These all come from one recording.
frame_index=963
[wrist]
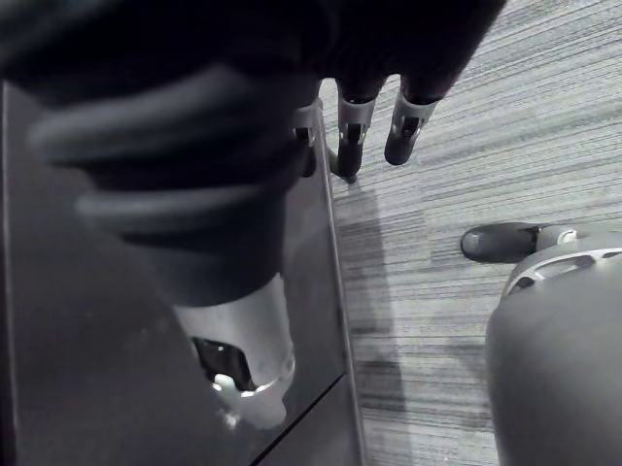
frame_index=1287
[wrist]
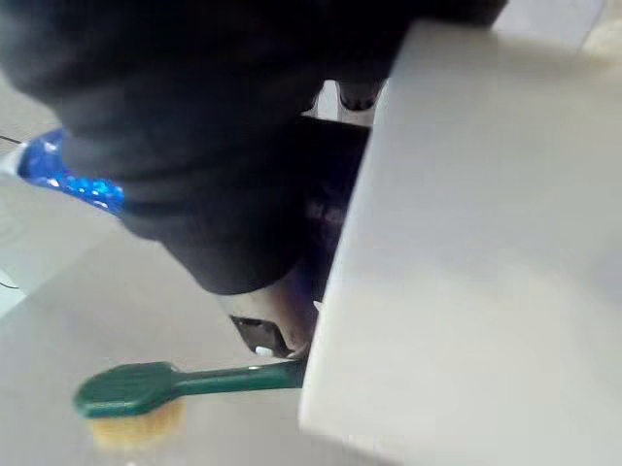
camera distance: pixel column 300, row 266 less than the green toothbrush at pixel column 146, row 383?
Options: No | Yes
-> Yes
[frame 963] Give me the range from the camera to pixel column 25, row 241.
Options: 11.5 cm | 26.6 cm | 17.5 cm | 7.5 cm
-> 11.5 cm
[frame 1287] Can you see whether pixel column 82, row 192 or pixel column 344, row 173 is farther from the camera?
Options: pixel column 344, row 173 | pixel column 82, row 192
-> pixel column 82, row 192
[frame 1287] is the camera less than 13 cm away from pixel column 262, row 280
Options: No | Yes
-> Yes
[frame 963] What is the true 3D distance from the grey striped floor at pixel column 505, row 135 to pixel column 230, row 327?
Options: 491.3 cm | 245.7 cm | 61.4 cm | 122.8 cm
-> 61.4 cm
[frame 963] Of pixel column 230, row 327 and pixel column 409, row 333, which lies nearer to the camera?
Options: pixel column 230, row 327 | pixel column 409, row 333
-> pixel column 230, row 327
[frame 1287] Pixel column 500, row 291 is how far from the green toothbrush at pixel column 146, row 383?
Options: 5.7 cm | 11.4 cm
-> 11.4 cm
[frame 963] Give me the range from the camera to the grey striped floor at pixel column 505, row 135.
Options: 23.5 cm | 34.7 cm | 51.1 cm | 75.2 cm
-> 51.1 cm
